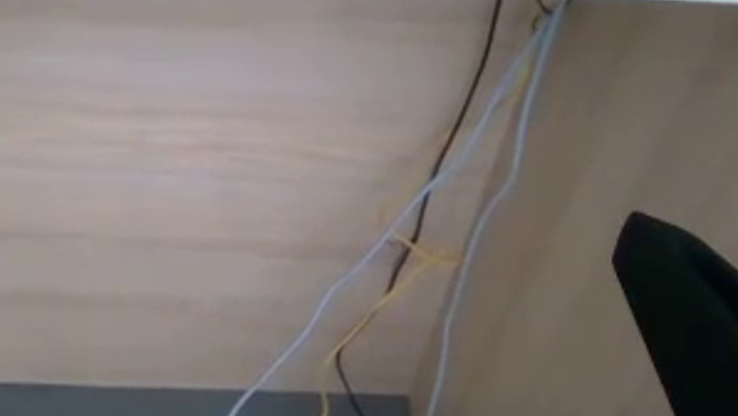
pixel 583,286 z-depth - 82 centimeters
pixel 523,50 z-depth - 93 centimeters
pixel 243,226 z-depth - 107 centimeters
